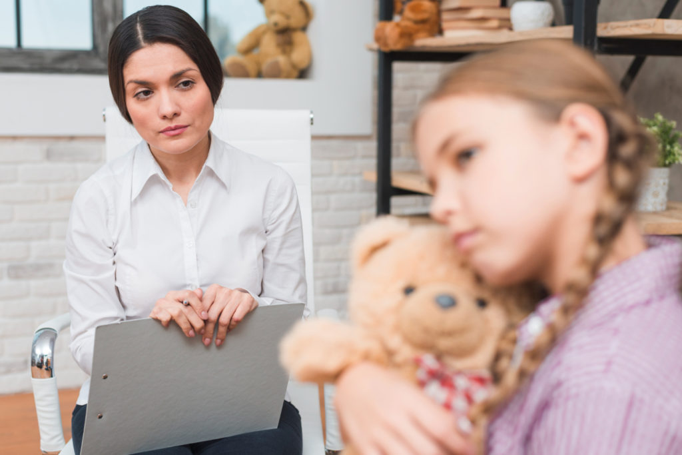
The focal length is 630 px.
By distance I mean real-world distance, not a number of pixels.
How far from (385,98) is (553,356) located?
1.79m

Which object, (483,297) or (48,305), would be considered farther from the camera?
(48,305)

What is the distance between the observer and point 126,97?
121 centimetres

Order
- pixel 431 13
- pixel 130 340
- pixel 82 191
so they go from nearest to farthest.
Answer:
pixel 130 340
pixel 82 191
pixel 431 13

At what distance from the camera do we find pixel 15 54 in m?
2.38

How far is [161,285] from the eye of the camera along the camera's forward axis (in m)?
1.22

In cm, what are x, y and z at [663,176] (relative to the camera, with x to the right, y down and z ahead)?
(78, -12, 154)

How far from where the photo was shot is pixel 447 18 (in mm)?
2039

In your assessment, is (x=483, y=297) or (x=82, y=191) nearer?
(x=483, y=297)

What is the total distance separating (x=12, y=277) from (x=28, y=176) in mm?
387

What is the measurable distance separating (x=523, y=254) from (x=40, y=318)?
7.70 feet

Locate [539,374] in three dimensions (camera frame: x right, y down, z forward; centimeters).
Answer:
(15, 11, 47)

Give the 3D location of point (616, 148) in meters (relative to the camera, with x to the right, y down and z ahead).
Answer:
(0.21, -0.06, 0.48)

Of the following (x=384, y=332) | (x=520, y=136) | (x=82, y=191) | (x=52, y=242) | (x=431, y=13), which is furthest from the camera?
(x=52, y=242)

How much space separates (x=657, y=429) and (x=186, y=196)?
1041 millimetres

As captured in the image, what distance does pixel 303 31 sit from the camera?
267 cm

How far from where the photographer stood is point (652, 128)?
1477 millimetres

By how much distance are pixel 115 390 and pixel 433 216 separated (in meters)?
0.62

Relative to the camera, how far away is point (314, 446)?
1.19 meters

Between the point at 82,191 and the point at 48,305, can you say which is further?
the point at 48,305

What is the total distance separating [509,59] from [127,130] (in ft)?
4.19

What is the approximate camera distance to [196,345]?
0.96 metres

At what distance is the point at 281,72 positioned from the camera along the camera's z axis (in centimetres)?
262
